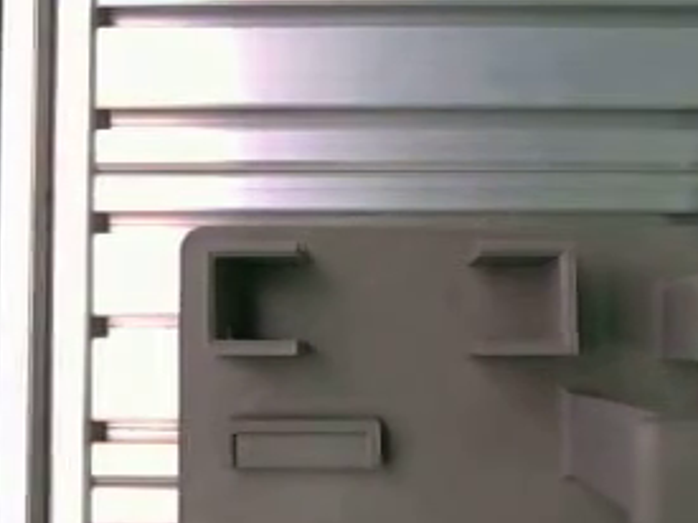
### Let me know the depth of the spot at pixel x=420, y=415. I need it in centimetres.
approximately 37.0 centimetres

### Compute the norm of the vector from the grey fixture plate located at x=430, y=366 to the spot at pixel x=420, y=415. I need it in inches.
approximately 0.7 inches

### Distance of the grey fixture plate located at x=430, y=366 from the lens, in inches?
approximately 14.6 inches

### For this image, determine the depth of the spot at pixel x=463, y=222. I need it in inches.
approximately 15.1 inches

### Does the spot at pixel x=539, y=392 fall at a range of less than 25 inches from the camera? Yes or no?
yes

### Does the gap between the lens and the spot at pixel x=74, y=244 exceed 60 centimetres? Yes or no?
no

